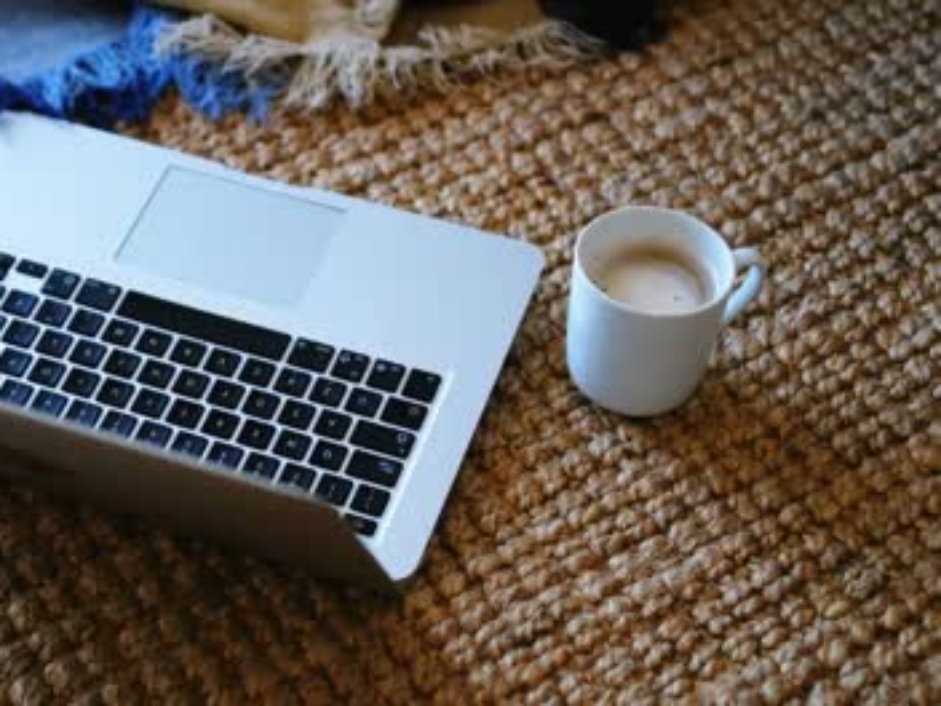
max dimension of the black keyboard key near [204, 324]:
0.09 metres
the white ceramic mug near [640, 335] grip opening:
0.08 metres
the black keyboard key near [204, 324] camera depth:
1.26 metres
